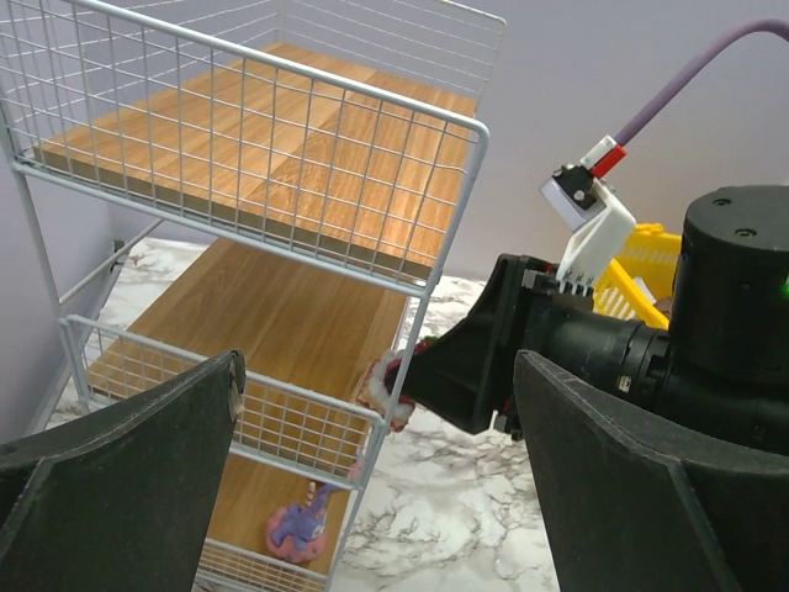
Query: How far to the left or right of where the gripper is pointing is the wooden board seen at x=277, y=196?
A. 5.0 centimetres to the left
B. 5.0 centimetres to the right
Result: A.
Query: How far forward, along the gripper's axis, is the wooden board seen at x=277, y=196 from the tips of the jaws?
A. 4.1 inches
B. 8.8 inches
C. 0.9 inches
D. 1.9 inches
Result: A.
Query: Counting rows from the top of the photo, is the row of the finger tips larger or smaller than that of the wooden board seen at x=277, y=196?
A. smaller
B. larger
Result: B.
